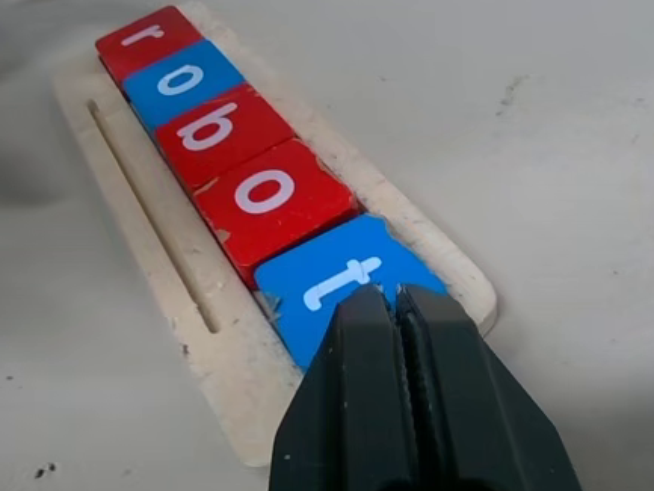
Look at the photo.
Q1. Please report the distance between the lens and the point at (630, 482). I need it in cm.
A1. 9.6 cm

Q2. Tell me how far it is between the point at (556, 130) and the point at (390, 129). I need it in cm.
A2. 4.2 cm

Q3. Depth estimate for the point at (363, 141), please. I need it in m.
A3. 0.160 m

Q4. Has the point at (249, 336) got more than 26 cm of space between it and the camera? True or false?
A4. false

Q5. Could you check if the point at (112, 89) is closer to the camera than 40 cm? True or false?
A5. true

